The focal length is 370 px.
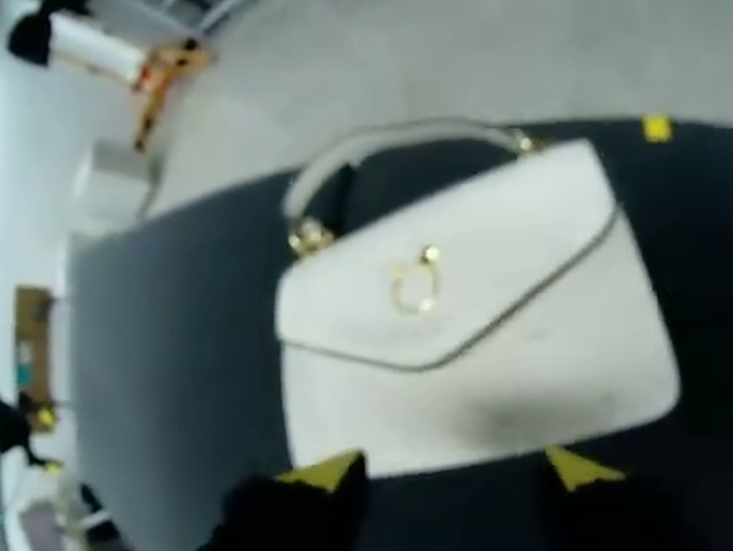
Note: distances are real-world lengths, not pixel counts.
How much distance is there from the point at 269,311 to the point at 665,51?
1302 millimetres

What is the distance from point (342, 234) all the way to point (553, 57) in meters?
1.126

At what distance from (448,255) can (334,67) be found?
5.436ft

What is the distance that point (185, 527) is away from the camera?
1.276 ft

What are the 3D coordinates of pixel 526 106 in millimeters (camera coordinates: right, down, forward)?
(453, -527, 972)

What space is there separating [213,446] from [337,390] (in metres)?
0.256

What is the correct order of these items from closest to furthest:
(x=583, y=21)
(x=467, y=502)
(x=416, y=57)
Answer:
(x=467, y=502)
(x=583, y=21)
(x=416, y=57)

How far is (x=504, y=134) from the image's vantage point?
0.687ft

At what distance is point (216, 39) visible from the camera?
8.599 ft

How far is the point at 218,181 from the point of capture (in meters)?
1.861

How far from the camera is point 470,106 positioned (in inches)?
42.53

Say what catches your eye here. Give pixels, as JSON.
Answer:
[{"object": "gold ring clasp", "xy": [412, 288]}]

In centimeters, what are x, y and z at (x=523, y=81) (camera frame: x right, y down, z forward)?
(45.6, -63.0, 99.3)

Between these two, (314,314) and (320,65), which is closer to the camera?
(314,314)

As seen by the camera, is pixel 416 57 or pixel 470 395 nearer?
pixel 470 395

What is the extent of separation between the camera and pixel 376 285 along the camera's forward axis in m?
0.185

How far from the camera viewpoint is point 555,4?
3.261 feet

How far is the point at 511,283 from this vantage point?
14.4cm
